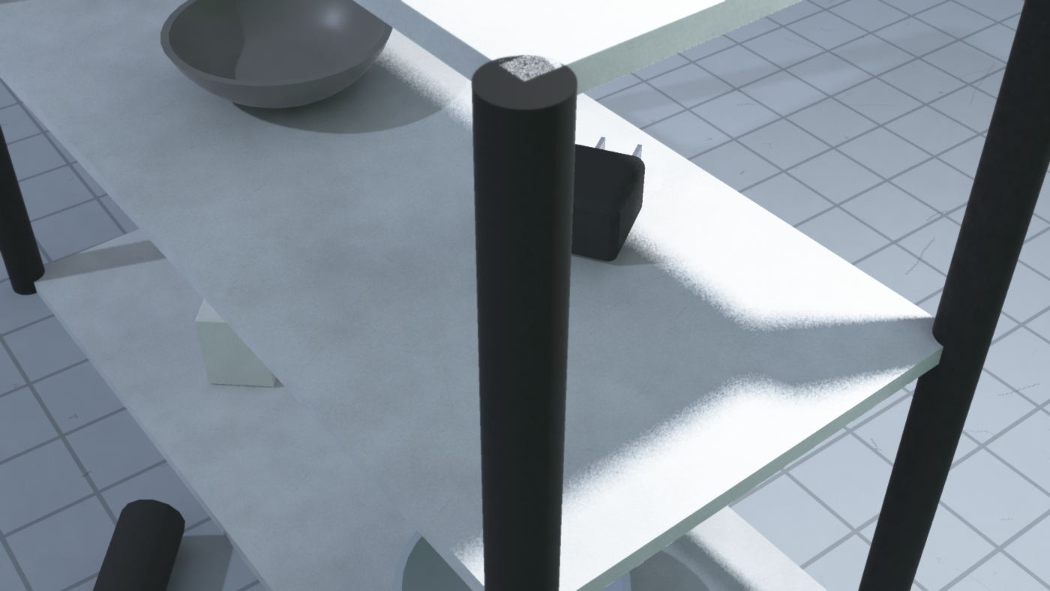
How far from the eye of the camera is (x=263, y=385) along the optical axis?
21.96 inches

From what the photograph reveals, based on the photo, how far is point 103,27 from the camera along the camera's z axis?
51.0 centimetres

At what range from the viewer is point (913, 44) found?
0.809 metres

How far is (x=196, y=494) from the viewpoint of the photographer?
0.515m

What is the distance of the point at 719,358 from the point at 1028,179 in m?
0.095

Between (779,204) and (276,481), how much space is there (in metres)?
0.311

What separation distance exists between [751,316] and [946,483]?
198 millimetres

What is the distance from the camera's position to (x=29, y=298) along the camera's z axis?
61.4 centimetres

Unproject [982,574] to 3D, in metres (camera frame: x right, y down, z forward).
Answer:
(0.177, 0.108, 0.492)

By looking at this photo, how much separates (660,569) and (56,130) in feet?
0.902

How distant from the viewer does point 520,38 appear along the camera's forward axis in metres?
0.211

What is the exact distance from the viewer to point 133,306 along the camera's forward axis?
600 mm

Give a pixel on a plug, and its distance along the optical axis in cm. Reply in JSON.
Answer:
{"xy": [605, 199], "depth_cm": 38.4}

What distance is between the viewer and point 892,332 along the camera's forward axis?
37.2 centimetres

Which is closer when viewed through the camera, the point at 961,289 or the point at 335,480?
the point at 961,289

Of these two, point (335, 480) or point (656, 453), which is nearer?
point (656, 453)

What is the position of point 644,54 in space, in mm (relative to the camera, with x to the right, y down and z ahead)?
(20, -41, 216)

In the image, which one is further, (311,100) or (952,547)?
(952,547)
